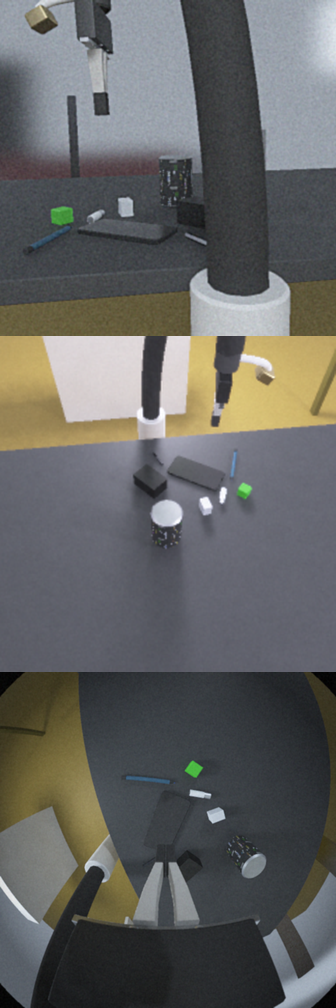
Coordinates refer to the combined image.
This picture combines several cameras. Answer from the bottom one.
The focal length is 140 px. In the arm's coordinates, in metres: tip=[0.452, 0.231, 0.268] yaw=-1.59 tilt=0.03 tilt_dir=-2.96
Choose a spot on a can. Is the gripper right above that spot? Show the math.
Can: at (246, 856)
Where the gripper would land: (165, 811)
Offset right in the picture ≈ 0.187 m
Offset up in the picture ≈ -0.076 m
Picture right, in the arm's axes = (cos(yaw), sin(yaw)) = (cos(-1.59), sin(-1.59)) = (-0.019, -1.000)
Picture up, in the arm's axes = (-sin(yaw), cos(yaw)) = (1.000, -0.019)
Move = offset right × picture right + offset up × picture up = 0.187 × (-0.019, -1.000) + (-0.076) × (1.000, -0.019) = (-0.080, -0.186) m
Goal = tip + move = (0.452, 0.231) + (-0.080, -0.186) = (0.372, 0.045) m
Length of the move = √((-0.080)² + (-0.186)²) = 0.202 m
Lined up (within 0.02 m)? 0.202 ≥ 0.02, so no
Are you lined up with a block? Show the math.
Block: at (194, 769)
Where the gripper would land: (165, 811)
Offset right in the picture ≈ 0.060 m
Offset up in the picture ≈ 0.100 m
Picture right, in the arm's axes = (cos(yaw), sin(yaw)) = (cos(-1.59), sin(-1.59)) = (-0.019, -1.000)
Picture up, in the arm's axes = (-sin(yaw), cos(yaw)) = (1.000, -0.019)
Move = offset right × picture right + offset up × picture up = 0.060 × (-0.019, -1.000) + 0.100 × (1.000, -0.019) = (0.099, -0.062) m
Goal = tip + move = (0.452, 0.231) + (0.099, -0.062) = (0.551, 0.169) m
Length of the move = √(0.099² + (-0.062)²) = 0.117 m
Lined up (within 0.02 m)? 0.117 ≥ 0.02, so no
